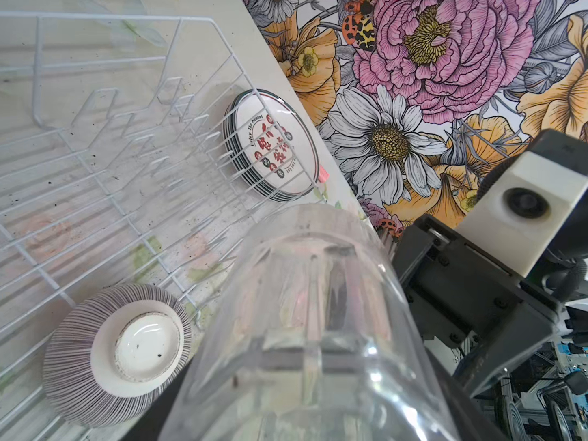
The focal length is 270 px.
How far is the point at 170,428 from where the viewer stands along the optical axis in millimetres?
76

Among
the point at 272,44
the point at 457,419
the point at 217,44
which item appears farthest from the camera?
the point at 272,44

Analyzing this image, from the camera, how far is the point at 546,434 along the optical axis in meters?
1.99

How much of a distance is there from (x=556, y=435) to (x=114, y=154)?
10.111 feet

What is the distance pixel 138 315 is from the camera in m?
0.24

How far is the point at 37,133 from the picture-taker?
0.979 ft

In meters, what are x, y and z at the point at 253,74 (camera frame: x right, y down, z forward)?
(-0.085, -0.293, 0.584)

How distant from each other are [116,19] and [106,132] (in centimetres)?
17.7

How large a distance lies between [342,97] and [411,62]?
0.18 metres

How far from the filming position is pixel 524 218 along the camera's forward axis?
0.14 m

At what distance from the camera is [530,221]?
137 mm

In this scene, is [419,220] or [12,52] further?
[12,52]

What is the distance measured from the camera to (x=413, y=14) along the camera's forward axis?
0.55m

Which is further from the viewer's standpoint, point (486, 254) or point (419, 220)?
point (419, 220)

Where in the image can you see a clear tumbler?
(311, 334)

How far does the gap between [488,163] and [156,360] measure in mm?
712

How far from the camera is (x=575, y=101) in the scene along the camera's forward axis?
0.48m

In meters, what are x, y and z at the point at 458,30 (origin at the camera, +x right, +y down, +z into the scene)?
(0.335, -0.360, 0.521)
